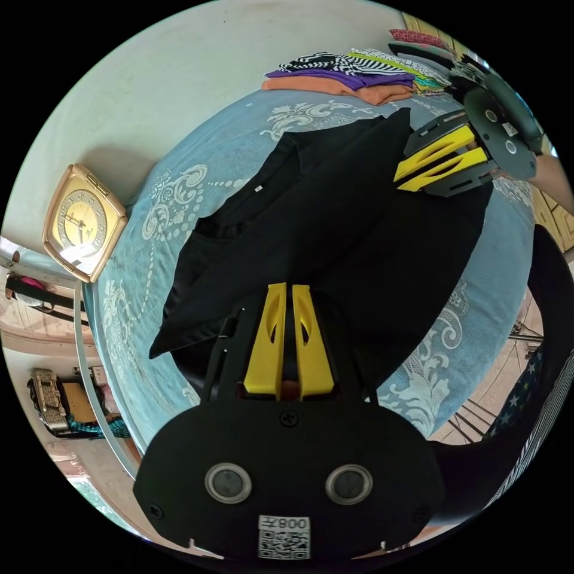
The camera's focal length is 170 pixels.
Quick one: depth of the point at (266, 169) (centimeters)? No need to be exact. Approximately 29 centimeters.
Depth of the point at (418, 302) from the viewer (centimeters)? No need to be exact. Its depth is about 19 centimeters.
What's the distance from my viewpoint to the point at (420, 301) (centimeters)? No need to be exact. The camera is 19 centimeters from the point at (420, 301).
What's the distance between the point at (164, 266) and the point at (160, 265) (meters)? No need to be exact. It comes to 0.02 meters.
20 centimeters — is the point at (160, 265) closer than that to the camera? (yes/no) no
